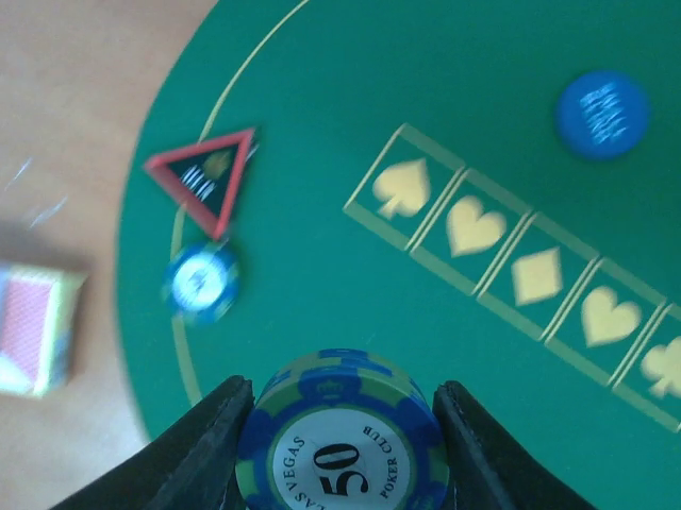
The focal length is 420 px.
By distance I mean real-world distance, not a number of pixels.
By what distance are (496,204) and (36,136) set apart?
27.4 cm

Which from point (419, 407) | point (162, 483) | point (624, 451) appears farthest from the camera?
point (624, 451)

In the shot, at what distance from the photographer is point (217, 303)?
22.5 centimetres

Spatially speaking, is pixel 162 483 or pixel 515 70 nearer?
pixel 162 483

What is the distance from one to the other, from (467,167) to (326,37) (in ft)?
0.37

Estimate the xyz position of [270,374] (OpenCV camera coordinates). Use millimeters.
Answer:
(-40, 69, 238)

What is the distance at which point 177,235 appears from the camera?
9.48 inches

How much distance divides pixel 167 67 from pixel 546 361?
0.28 m

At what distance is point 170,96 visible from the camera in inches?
9.57

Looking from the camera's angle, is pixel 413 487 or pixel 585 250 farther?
pixel 585 250

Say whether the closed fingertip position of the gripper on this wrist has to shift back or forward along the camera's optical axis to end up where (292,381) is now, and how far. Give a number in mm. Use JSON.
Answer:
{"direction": "back", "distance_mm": 19}

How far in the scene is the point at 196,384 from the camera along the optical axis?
23.8 centimetres

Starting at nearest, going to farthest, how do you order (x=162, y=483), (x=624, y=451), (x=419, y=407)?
(x=162, y=483), (x=419, y=407), (x=624, y=451)

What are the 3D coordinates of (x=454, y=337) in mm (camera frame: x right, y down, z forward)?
(64, 47, 235)

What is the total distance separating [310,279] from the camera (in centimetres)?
23.8

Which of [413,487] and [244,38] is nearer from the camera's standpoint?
[413,487]

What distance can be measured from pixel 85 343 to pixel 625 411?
31.2 centimetres

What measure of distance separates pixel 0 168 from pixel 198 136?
12.2 centimetres

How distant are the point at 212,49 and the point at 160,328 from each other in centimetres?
16.6

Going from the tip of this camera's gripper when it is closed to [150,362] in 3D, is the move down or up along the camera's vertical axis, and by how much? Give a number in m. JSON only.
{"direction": "down", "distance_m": 0.029}

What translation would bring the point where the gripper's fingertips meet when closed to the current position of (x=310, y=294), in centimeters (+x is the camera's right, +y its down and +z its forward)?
(-1.9, -1.1, 14.3)

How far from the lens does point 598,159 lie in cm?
23.4

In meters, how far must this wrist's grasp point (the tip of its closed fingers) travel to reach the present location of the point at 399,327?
0.14

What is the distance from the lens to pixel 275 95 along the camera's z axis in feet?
0.79

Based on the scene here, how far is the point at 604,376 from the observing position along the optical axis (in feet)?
0.76

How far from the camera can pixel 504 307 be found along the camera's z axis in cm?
23.4

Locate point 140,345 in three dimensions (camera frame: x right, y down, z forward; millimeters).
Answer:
(-116, 53, 240)
